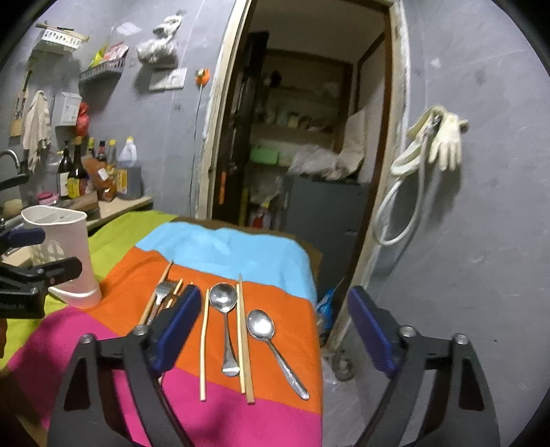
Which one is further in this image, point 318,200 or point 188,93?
point 318,200

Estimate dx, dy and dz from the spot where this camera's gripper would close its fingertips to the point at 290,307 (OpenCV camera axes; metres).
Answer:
(0.025, 0.079, 0.168)

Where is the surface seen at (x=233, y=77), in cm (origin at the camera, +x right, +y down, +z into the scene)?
(-16.0, -62.8, 69.7)

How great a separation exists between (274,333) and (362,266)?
73.0cm

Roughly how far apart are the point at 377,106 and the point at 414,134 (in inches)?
29.99

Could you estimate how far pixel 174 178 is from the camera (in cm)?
75.2

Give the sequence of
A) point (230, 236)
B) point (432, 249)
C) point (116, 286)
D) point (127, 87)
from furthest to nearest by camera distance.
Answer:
point (127, 87), point (432, 249), point (230, 236), point (116, 286)

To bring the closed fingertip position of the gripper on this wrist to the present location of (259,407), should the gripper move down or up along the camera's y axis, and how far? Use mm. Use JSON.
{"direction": "down", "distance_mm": 129}

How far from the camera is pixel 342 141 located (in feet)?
5.677

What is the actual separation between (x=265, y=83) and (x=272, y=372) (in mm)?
2140

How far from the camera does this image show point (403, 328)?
67 mm

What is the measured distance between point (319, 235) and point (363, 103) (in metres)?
1.181

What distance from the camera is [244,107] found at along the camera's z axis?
1347 mm

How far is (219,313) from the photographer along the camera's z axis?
0.877 feet

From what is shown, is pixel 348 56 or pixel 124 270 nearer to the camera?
pixel 124 270

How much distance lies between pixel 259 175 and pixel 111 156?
140.0 cm

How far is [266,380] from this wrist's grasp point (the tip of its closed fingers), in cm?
12.9

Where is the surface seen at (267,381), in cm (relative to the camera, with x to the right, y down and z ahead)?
(-0.5, 15.6, 17.8)

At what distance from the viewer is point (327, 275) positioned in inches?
50.07

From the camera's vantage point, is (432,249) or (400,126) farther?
(400,126)

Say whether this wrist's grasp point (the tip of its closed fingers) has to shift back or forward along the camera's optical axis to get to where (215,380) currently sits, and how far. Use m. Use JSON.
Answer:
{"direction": "forward", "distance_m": 0.038}

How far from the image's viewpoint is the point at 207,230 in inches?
19.36

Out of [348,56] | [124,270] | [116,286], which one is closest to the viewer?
[116,286]

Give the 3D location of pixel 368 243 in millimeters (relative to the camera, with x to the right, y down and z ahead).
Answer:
(406, 59, 832)

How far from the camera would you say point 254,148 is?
5.823ft

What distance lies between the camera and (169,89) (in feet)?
2.060

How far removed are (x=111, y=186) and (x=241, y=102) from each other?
110.7 centimetres
